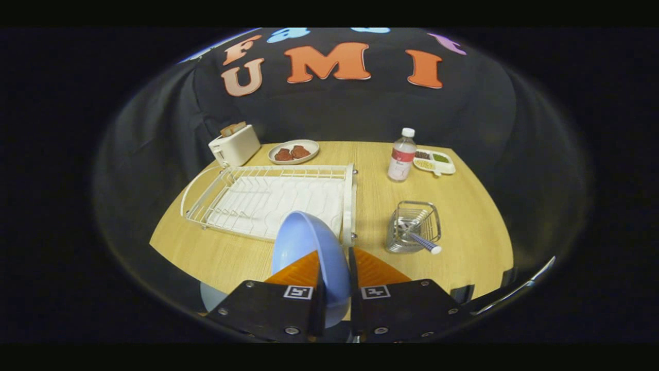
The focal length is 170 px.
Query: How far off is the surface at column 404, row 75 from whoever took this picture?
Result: 42.8cm
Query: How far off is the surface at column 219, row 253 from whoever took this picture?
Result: 31.3cm
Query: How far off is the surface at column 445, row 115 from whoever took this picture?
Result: 51.5cm
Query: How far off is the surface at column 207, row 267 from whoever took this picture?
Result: 27.9cm
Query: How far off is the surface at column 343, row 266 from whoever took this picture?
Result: 10.9cm
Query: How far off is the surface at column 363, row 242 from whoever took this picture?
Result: 33.2cm
